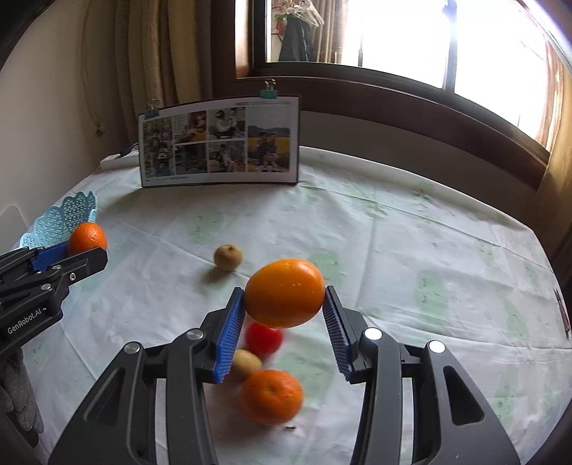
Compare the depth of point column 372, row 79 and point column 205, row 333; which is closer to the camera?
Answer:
point column 205, row 333
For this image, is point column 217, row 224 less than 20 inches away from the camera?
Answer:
yes
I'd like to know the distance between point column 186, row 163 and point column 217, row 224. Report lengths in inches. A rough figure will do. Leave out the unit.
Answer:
6
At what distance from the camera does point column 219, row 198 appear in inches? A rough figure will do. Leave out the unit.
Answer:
12
